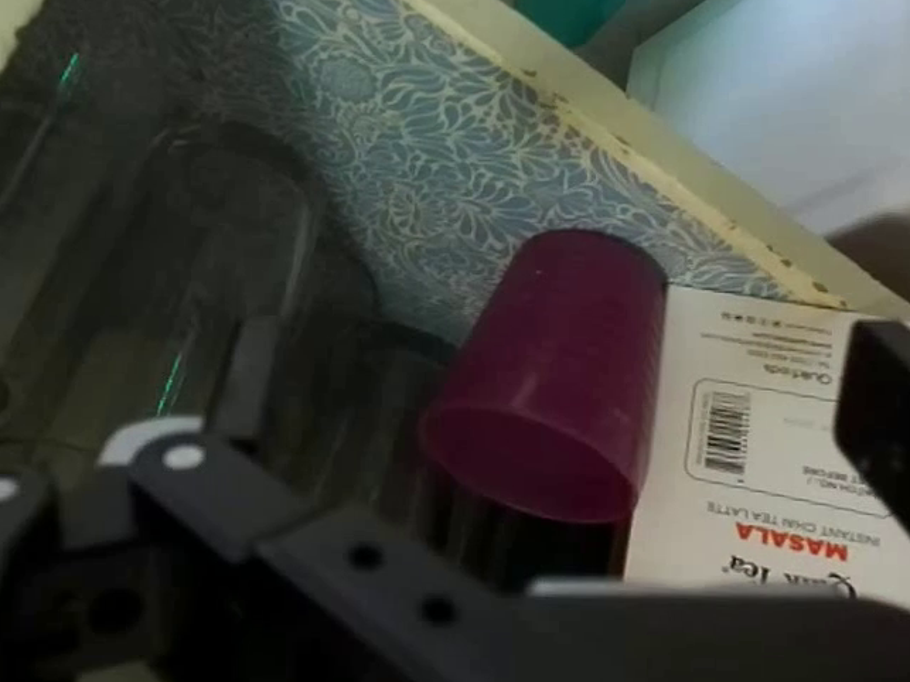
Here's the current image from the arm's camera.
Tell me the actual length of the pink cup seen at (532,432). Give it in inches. About 4.2 in.
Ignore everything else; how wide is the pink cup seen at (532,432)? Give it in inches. About 2.6 in.
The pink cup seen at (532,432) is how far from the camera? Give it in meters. About 0.355 m.
